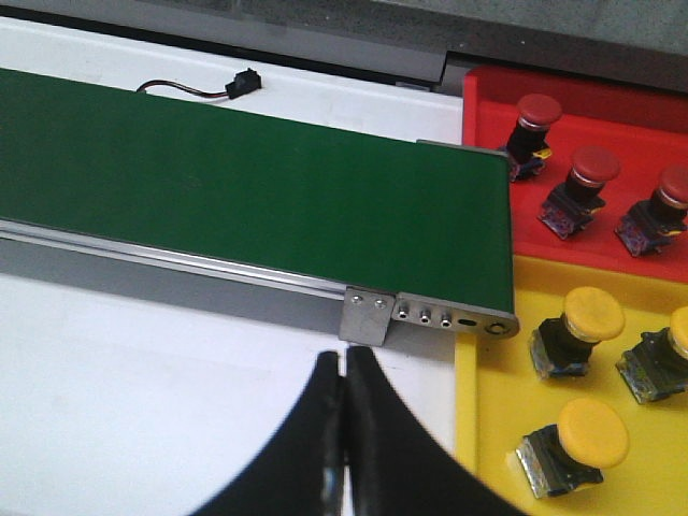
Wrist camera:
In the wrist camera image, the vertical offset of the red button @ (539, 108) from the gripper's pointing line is 2 cm up.
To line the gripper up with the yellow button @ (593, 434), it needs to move 13 cm right.
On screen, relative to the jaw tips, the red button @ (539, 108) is higher.
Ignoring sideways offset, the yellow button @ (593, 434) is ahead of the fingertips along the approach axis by 14 cm.
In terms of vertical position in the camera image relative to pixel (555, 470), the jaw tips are further up.
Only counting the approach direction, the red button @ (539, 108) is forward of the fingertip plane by 38 cm.
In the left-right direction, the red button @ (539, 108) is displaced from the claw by 17 cm right.
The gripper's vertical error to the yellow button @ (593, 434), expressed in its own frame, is 12 cm down.
